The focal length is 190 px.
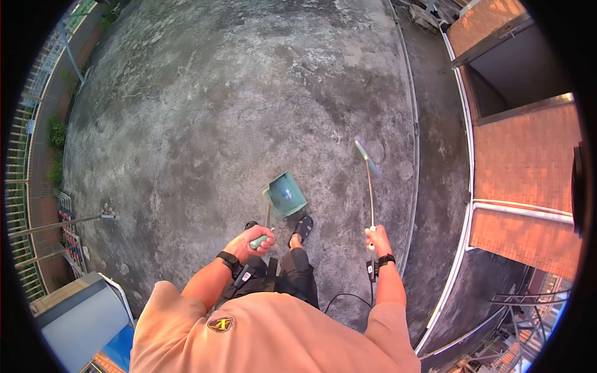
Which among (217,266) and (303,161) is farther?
(303,161)

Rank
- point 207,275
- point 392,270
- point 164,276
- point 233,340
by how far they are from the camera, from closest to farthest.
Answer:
point 233,340 → point 207,275 → point 392,270 → point 164,276

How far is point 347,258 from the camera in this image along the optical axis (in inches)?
48.74

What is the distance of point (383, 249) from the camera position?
522 mm

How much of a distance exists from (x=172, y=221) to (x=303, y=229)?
95.6cm

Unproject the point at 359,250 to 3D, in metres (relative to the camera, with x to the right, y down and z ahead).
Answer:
(0.457, 0.433, 1.253)

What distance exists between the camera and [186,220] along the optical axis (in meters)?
1.187

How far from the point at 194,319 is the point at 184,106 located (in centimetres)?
139.0

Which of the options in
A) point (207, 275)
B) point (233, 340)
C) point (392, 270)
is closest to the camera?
point (233, 340)

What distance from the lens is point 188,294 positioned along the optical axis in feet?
0.983

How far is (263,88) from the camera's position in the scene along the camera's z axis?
118.6 cm

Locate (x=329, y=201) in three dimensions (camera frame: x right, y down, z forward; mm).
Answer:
(220, 74, 1233)

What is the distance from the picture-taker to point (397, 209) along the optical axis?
4.104 feet

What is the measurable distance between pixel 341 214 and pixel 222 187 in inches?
32.13

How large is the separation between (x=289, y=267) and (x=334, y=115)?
39.32 inches

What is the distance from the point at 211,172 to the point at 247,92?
24.06 inches

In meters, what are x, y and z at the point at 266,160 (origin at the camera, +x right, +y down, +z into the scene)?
(-0.188, -0.191, 1.214)

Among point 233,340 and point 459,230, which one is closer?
point 233,340

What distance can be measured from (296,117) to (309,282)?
1.002 meters

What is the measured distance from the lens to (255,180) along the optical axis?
121.7cm

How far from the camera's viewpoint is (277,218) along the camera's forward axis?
121.7 centimetres

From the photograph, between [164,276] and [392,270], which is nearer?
[392,270]

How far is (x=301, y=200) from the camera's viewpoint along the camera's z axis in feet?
4.024
